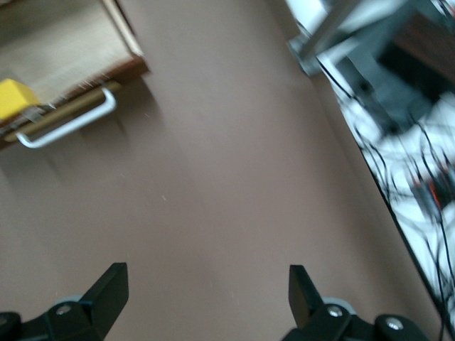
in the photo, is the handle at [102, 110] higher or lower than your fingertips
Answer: higher
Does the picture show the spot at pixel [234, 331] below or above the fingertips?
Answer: below
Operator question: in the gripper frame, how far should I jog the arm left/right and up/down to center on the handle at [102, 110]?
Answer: 20.3cm left, then 12.8cm up
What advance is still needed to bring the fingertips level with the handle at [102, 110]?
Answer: 32.1cm
